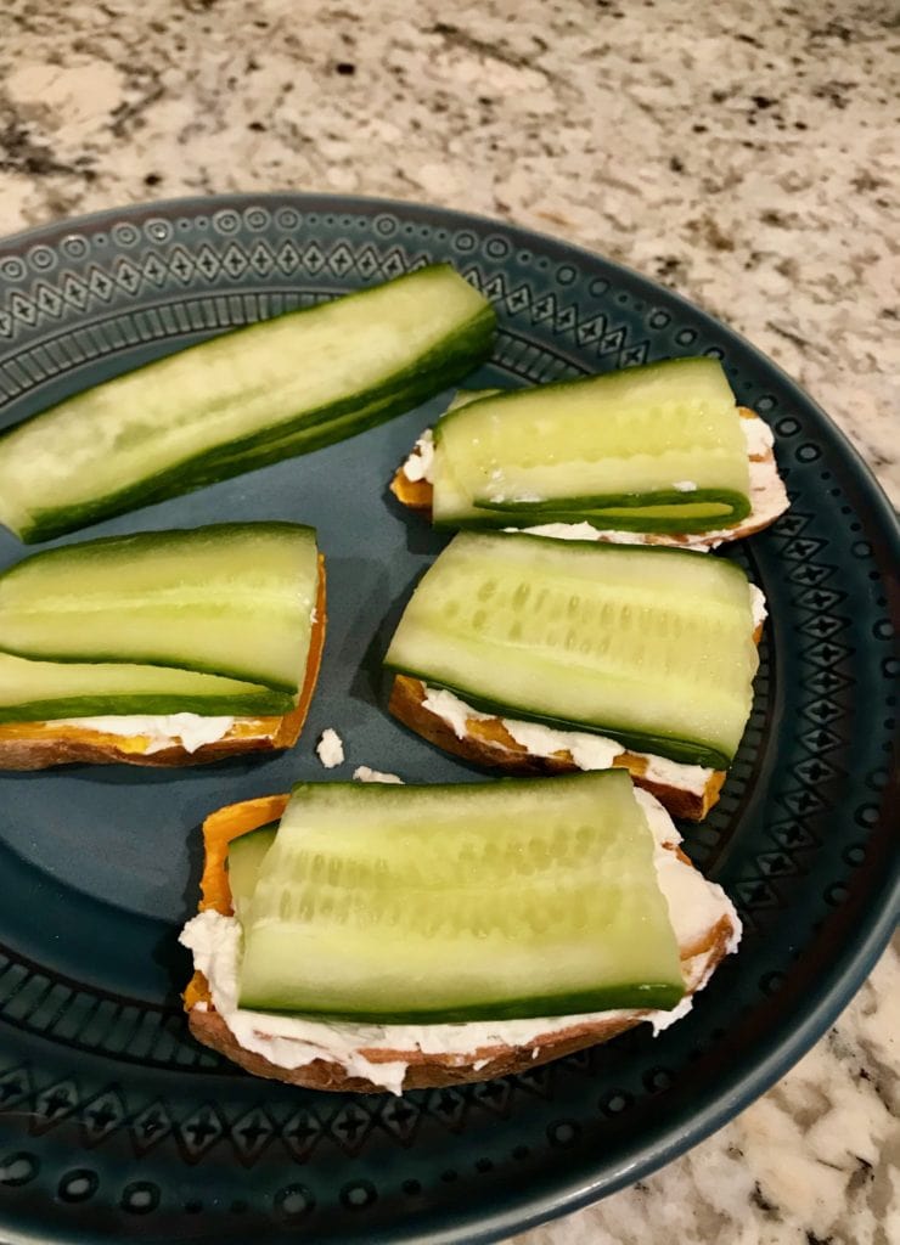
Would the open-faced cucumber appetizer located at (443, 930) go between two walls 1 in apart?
No.
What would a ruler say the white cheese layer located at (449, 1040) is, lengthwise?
4 in.
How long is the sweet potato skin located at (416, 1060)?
4 in.
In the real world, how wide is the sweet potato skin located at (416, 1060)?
2 in.
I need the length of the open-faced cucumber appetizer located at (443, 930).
4 in.
